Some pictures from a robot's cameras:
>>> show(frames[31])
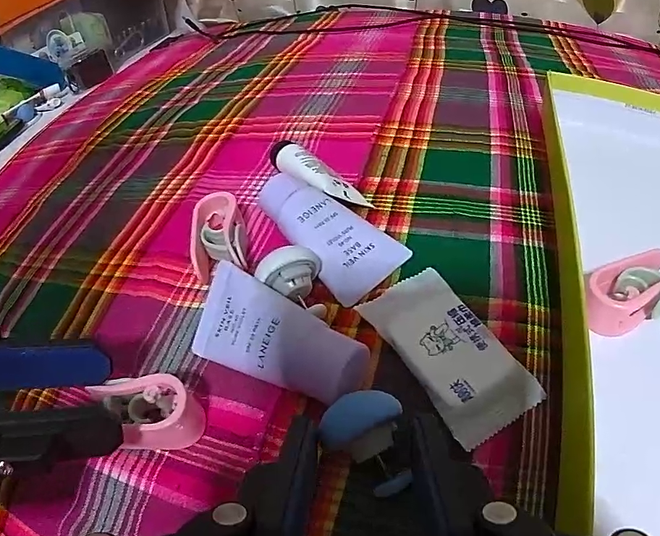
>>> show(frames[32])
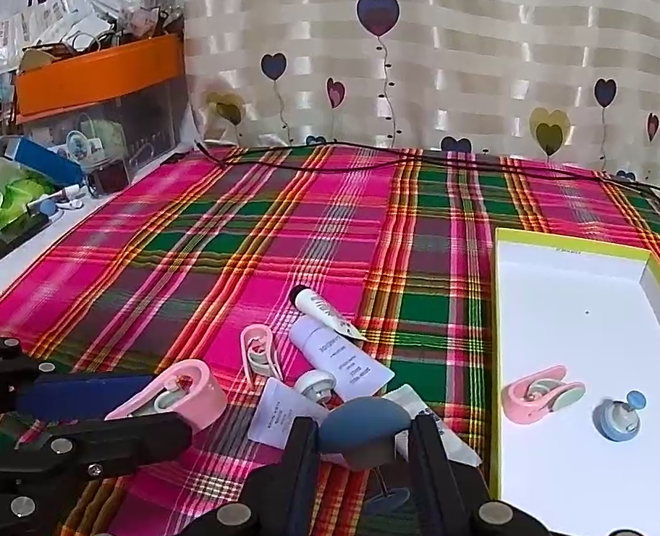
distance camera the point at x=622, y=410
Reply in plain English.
201mm or so.
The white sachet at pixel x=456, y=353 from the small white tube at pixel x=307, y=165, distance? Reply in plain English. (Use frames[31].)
My estimate is 120mm.
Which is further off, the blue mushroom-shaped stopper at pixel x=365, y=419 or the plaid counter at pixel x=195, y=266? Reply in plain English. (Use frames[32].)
The plaid counter is deeper.
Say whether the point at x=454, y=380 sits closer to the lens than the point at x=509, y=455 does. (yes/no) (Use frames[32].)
no
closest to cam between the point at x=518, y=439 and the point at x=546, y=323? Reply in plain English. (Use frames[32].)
The nearer one is the point at x=518, y=439.
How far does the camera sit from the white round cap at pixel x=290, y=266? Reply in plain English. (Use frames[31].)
It's roughly 163mm from the lens.
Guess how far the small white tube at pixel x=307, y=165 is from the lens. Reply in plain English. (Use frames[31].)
Estimated at 215mm.
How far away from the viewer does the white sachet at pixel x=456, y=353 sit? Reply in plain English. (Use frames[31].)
Looks like 142mm.
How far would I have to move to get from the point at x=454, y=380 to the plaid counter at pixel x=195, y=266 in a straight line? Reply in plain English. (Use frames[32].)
It's about 257mm.
